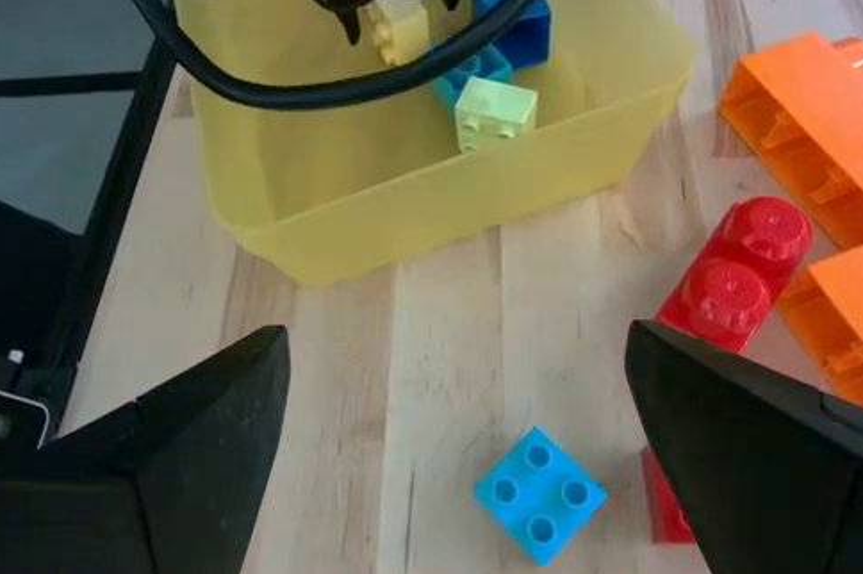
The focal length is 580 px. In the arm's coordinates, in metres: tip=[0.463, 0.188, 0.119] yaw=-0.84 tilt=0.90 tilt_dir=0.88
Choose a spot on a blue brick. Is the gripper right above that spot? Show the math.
Blue brick: at (541, 492)
Where the gripper would land: (505, 460)
Error right in the picture: about 0.011 m
Error up in the picture: about -0.011 m
Picture right, in the arm's axes = (cos(yaw), sin(yaw)) = (cos(-0.84), sin(-0.84)) = (0.667, -0.745)
Picture up, in the arm's axes = (-sin(yaw), cos(yaw)) = (0.745, 0.667)
Move = error right * picture right + error up * picture up = 0.011 * (0.667, -0.745) + (-0.011) * (0.745, 0.667) = (-0.001, -0.016) m
Goal = tip + move = (0.463, 0.188) + (-0.001, -0.016) = (0.462, 0.172) m
Distance to move = sqrt((-0.001)^2 + (-0.016)^2) = 0.016 m
Lined up (within 0.02 m)? 0.016 < 0.02, so yes
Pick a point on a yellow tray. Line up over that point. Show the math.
Yellow tray: at (437, 172)
Where the gripper would land: (505, 460)
Error right in the picture: about -0.015 m
Error up in the picture: about 0.093 m
Picture right, in the arm's axes = (cos(yaw), sin(yaw)) = (cos(-0.84), sin(-0.84)) = (0.667, -0.745)
Picture up, in the arm's axes = (-sin(yaw), cos(yaw)) = (0.745, 0.667)
Move = error right * picture right + error up * picture up = -0.015 * (0.667, -0.745) + 0.093 * (0.745, 0.667) = (0.059, 0.073) m
Goal = tip + move = (0.463, 0.188) + (0.059, 0.073) = (0.522, 0.261) m
Distance to move = sqrt(0.059^2 + 0.073^2) = 0.094 m
Lined up before the move (within 0.02 m)? 0.094 >= 0.02, so no
